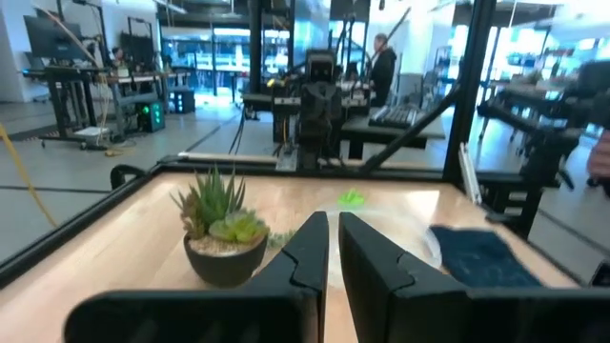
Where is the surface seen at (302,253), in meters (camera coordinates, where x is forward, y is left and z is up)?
(0.073, 0.001, -0.019)

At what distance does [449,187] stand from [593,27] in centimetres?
399.0

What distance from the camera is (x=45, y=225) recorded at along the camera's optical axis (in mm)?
1940

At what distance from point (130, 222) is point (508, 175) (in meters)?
0.859

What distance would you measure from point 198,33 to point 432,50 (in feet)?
10.844

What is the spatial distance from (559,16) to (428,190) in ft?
13.576

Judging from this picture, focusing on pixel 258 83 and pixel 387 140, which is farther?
pixel 258 83

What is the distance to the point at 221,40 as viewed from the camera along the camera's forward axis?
4.558 meters

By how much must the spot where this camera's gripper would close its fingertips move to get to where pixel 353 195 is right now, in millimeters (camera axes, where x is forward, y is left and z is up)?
(475, -76, -21)

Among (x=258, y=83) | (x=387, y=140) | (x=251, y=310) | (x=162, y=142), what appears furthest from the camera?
(x=162, y=142)

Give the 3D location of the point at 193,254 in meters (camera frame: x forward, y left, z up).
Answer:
(0.354, 0.132, -0.092)

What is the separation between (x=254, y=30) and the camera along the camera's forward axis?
121.7 cm

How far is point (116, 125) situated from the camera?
376.5cm

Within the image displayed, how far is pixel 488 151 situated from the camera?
3.590 metres

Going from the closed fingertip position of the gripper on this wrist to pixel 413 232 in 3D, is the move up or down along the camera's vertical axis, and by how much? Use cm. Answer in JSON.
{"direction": "down", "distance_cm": 7.4}

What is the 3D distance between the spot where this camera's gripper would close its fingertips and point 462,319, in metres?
0.073

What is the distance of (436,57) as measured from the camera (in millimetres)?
3895

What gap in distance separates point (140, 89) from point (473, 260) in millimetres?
4832

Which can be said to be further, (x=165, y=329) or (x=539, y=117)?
(x=539, y=117)

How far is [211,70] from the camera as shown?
4.725 m

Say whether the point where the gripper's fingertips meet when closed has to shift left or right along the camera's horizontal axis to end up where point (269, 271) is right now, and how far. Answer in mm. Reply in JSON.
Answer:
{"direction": "left", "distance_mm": 18}

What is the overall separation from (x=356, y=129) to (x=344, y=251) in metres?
1.000

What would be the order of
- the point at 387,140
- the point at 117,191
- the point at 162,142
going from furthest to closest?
the point at 162,142, the point at 387,140, the point at 117,191

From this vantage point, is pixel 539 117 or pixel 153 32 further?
pixel 153 32

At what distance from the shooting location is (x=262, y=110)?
118.9 cm

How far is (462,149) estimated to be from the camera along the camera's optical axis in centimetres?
72.8

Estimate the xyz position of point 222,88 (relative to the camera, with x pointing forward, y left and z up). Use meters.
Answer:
(4.799, 1.323, 1.346)
